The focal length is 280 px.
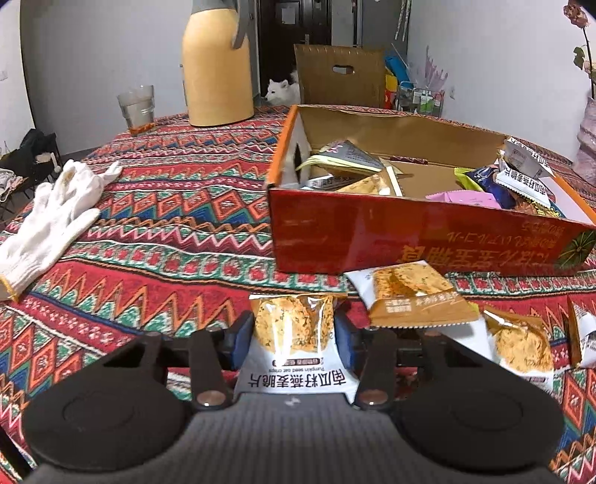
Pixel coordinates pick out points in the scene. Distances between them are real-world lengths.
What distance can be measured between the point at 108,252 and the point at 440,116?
217.3 cm

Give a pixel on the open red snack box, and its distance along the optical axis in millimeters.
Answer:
(410, 238), 168 millimeters

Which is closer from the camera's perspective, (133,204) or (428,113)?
(133,204)

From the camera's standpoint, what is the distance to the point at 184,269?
204 millimetres

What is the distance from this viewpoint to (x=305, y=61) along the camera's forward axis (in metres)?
0.92

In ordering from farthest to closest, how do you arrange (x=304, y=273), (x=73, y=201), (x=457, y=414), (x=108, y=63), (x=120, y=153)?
(x=108, y=63), (x=120, y=153), (x=73, y=201), (x=304, y=273), (x=457, y=414)

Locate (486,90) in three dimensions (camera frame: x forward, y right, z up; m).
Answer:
(1.056, 1.048, 0.860)

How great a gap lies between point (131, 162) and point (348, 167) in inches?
14.26

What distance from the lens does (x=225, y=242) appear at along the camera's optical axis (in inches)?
8.84

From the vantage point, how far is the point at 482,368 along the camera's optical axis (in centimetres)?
6.5

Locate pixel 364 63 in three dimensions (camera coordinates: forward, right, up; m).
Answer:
(0.948, 0.294, 0.771)

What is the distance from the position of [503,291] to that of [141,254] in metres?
0.30

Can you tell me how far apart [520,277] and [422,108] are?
191.9 cm

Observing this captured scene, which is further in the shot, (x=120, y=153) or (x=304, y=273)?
(x=120, y=153)

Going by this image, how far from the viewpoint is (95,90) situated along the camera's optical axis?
2.14m

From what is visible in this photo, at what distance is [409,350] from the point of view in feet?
0.30

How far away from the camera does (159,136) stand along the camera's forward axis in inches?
18.63

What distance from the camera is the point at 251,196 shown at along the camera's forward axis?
28.0cm
